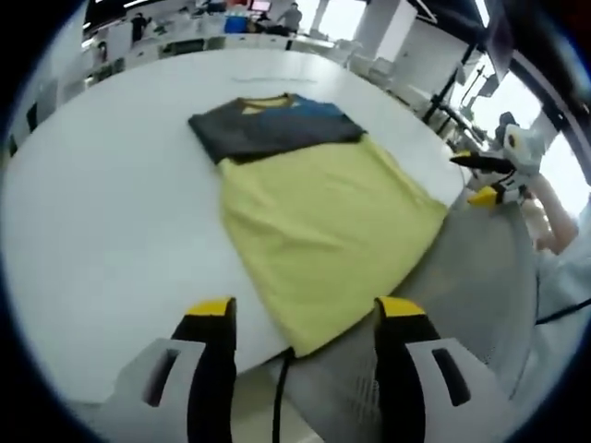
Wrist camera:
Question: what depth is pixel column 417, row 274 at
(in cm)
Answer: 23

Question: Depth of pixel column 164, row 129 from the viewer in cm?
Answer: 25

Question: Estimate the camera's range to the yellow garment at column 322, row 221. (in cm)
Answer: 23

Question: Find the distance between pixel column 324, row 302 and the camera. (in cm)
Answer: 18

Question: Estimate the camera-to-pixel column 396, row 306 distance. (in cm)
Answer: 9

